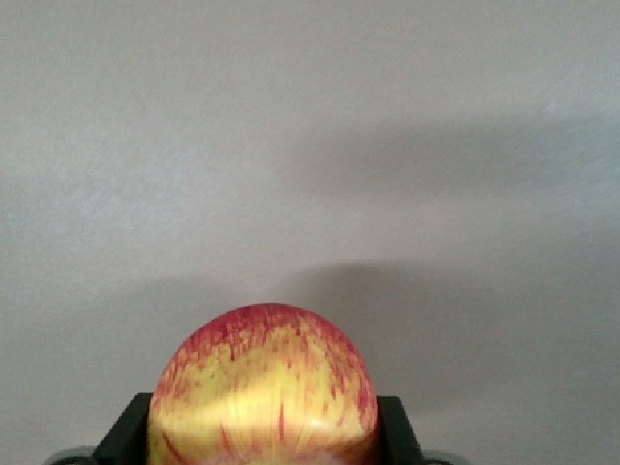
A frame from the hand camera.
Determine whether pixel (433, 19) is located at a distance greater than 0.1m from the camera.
yes
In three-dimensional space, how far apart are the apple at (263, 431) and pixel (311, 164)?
0.138m
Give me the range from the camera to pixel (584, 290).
0.238m
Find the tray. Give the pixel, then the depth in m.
not visible
